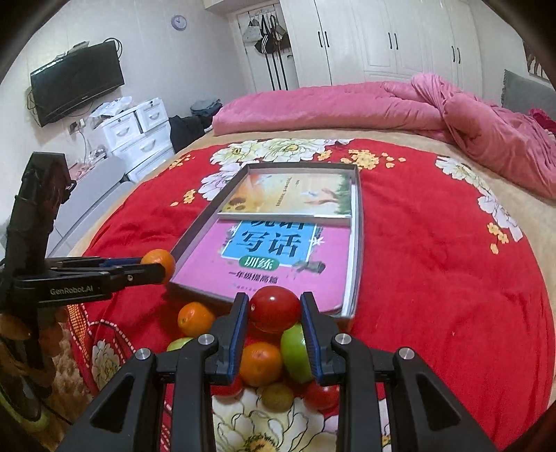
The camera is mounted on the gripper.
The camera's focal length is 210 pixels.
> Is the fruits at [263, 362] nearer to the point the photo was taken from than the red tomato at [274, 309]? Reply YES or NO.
NO
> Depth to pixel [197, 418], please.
3.9 centimetres
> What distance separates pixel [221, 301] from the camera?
19.6 centimetres
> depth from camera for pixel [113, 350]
19.4 centimetres
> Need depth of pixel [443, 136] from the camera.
49.4 centimetres
